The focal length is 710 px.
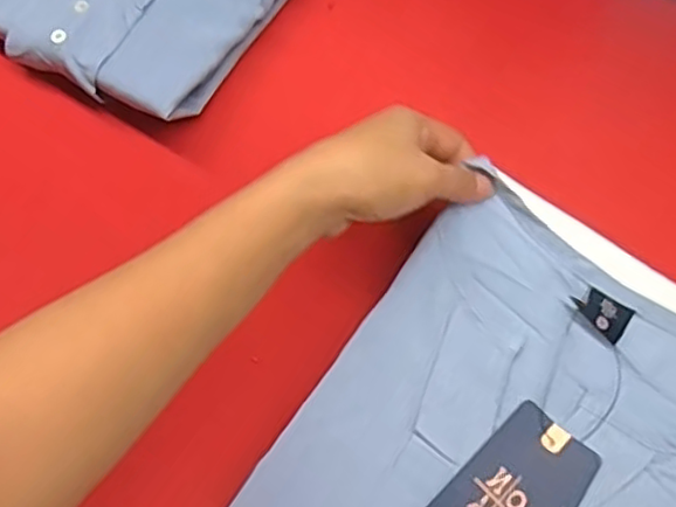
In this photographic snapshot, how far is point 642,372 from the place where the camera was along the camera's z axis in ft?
1.288

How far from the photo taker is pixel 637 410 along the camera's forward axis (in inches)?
15.26

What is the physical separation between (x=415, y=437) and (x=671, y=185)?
0.279 m

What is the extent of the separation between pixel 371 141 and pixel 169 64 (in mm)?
173

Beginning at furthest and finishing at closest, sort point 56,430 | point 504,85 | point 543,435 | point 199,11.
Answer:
point 504,85 > point 199,11 > point 543,435 > point 56,430

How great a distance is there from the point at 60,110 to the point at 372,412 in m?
0.291

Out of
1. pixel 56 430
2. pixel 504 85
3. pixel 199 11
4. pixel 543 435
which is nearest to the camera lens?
pixel 56 430

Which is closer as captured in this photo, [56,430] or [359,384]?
[56,430]

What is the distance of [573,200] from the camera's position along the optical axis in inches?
20.28

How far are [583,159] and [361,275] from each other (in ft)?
0.642

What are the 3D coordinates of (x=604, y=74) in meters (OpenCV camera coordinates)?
(0.196, -0.134, 0.537)

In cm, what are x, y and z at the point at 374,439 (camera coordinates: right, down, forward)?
(1.8, 9.5, 38.7)

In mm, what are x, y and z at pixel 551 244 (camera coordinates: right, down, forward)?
(118, -6, 414)

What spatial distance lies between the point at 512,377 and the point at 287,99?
244mm

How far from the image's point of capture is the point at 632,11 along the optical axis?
54.7cm

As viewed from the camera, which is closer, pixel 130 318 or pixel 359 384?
pixel 130 318

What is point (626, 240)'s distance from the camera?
50.9 centimetres

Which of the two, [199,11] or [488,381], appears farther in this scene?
[199,11]

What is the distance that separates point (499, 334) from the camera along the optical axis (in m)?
0.397

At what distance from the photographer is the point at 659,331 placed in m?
0.401

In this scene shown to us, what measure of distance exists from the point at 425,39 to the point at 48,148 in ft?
0.940

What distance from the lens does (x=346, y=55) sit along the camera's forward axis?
1.702ft

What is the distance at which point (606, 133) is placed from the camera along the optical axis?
0.530 meters
